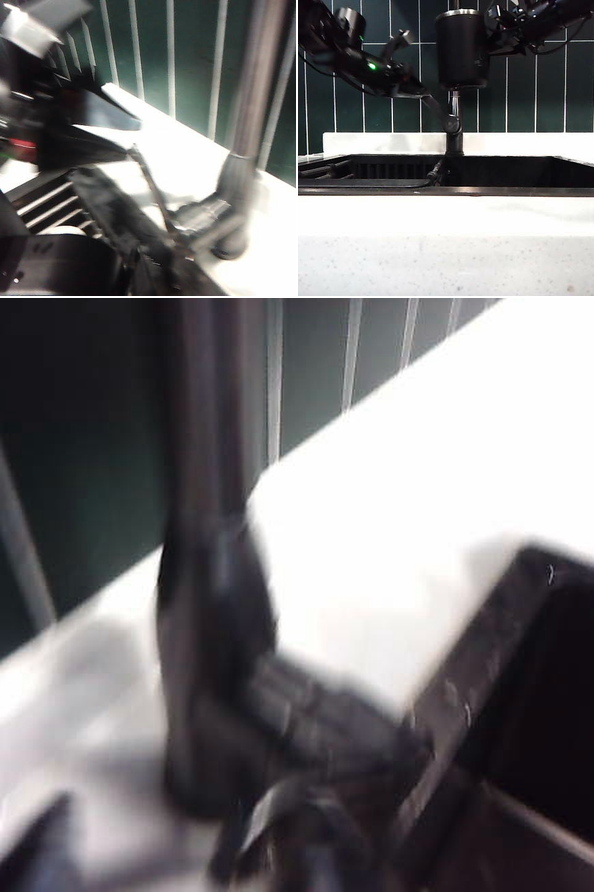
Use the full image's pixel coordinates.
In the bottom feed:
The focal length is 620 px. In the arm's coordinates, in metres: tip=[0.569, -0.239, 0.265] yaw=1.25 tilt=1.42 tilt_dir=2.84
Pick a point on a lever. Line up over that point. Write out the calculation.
Lever: at (316, 715)
Spot straight below the gripper: (199, 844)
Error right in the picture ≈ 0.022 m
Error up in the picture ≈ 0.059 m
Picture right, in the arm's axes = (cos(yaw), sin(yaw)) = (cos(1.25), sin(1.25)) = (0.315, 0.949)
Picture up, in the arm's axes = (-sin(yaw), cos(yaw)) = (-0.949, 0.315)
Move = error right · picture right + error up · picture up = 0.022 · (0.315, 0.949) + 0.059 · (-0.949, 0.315) = (-0.049, 0.039) m
Target = tip + move = (0.569, -0.239) + (-0.049, 0.039) = (0.520, -0.200) m
Length of the move = √((-0.049)² + 0.039²) = 0.063 m
Lined up before the move (within 0.02 m)? 0.063 ≥ 0.02, so no
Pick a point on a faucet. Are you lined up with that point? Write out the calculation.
Faucet: at (214, 510)
Spot straight below the gripper: (199, 844)
Error right in the picture ≈ -0.001 m
Error up in the picture ≈ 0.078 m
Picture right, in the arm's axes = (cos(yaw), sin(yaw)) = (cos(1.25), sin(1.25)) = (0.315, 0.949)
Picture up, in the arm's axes = (-sin(yaw), cos(yaw)) = (-0.949, 0.315)
Move = error right · picture right + error up · picture up = -0.001 · (0.315, 0.949) + 0.078 · (-0.949, 0.315) = (-0.074, 0.024) m
Target = tip + move = (0.569, -0.239) + (-0.074, 0.024) = (0.495, -0.215) m
Length of the move = √((-0.074)² + 0.024²) = 0.078 m
Lined up (within 0.02 m)? 0.078 ≥ 0.02, so no
